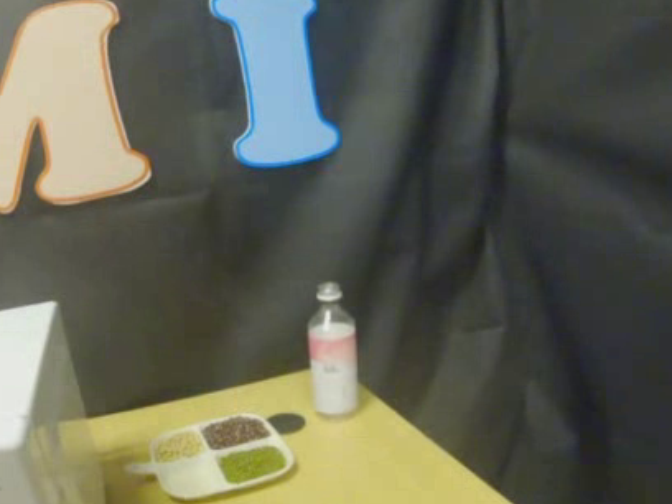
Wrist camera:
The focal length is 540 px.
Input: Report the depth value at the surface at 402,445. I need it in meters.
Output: 0.623 m.
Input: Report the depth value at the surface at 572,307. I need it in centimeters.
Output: 86.8 cm.
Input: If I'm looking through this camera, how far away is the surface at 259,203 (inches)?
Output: 30.0 in.
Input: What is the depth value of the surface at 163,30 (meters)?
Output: 0.638 m.
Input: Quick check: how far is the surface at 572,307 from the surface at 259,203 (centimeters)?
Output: 57.0 cm.
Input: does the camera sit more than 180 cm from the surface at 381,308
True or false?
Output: False.
